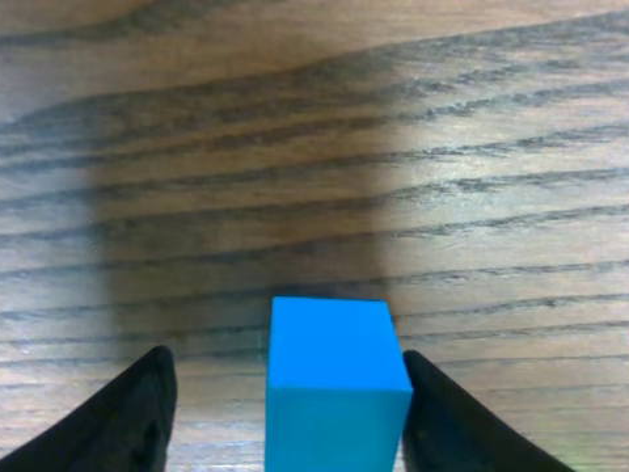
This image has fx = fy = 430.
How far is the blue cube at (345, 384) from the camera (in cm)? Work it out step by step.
Actual span ≈ 2.5 cm
Opposite edges: (268, 383), (410, 386)
Apparent span = √((410 − 268)² + (386 − 383)²) = 142 px
Depth = focal length × actual span ÷ apparent span = 430 × 2.5 ÷ 142 = 7.6 cm
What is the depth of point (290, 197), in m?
0.086
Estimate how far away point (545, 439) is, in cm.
11.7
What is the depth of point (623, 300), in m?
0.096
